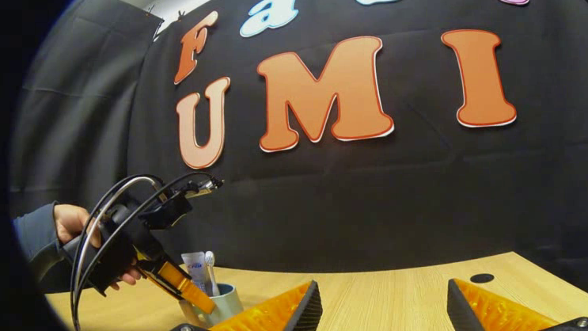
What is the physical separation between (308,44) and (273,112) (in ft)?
0.868

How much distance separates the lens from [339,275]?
0.645 m

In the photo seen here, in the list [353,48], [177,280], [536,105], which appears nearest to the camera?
[177,280]

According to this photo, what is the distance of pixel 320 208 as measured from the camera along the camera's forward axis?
702mm

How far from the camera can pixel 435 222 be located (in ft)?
1.863

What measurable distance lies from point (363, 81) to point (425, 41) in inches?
8.83

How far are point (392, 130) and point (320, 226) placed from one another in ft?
1.158

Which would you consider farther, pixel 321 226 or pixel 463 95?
pixel 321 226

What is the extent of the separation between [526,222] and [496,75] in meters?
0.459

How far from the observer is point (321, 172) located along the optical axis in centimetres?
70.3

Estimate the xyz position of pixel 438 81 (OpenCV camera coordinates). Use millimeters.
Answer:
(354, -260, 570)

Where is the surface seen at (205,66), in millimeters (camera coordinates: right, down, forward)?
(-387, -449, 953)

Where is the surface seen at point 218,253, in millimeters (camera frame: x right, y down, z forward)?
(-300, 352, 896)

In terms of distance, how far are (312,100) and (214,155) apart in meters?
0.405

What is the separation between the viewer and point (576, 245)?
1.161ft

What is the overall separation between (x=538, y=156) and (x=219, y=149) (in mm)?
971

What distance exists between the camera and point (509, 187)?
1.588 ft

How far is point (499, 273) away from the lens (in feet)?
1.284

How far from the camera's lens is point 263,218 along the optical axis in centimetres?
79.1

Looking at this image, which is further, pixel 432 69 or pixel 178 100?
pixel 178 100

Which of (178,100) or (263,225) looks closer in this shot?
(263,225)

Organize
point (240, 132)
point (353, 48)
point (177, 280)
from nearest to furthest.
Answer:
1. point (177, 280)
2. point (353, 48)
3. point (240, 132)

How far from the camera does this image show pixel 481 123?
0.520 m
